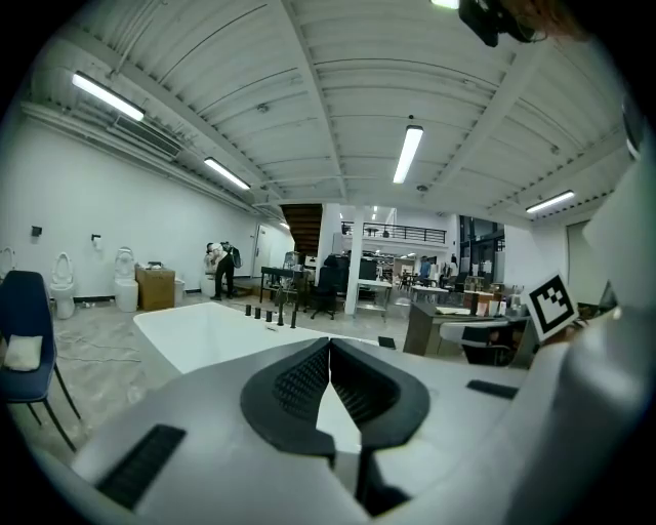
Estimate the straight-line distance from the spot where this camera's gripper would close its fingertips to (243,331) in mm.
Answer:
1300

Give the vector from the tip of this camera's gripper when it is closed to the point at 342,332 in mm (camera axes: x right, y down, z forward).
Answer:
(241, 1112, 2328)

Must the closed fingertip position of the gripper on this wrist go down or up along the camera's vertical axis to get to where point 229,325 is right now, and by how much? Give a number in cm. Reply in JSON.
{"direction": "down", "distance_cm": 48.0}

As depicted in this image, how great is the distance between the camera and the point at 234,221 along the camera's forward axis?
4423mm

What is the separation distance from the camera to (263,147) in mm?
2220

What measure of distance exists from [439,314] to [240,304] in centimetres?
362.0

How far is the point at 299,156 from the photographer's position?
2504 mm

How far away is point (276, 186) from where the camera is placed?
3.644 meters

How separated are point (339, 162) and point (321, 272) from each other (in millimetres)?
2333

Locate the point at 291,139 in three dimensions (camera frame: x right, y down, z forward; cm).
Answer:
(-58.2, -197.7, 207.1)

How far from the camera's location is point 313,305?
3.712 m

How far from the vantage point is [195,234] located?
10.377 ft

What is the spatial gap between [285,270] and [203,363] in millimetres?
2513

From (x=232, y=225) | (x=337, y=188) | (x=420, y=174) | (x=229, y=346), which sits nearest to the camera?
(x=229, y=346)

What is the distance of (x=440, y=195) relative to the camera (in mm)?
3125

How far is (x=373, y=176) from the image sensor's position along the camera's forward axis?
106.42 inches

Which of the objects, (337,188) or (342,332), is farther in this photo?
(337,188)

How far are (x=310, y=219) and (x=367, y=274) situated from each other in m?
2.513

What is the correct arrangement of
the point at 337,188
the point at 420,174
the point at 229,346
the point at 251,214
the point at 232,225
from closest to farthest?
the point at 229,346 → the point at 420,174 → the point at 337,188 → the point at 232,225 → the point at 251,214

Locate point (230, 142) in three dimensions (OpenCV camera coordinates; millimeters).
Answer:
(-1678, -2080, 1993)

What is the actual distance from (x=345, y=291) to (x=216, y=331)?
3.107 meters

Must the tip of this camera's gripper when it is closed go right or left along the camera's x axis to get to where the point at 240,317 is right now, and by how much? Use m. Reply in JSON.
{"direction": "left", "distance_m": 0.718}

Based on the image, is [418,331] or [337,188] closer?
[418,331]

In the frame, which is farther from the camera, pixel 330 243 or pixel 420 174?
pixel 330 243

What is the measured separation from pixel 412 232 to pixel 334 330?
18.123 ft

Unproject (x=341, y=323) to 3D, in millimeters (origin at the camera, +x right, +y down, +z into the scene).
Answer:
(268, 1171, 2856)

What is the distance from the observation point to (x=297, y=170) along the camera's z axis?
2999 mm
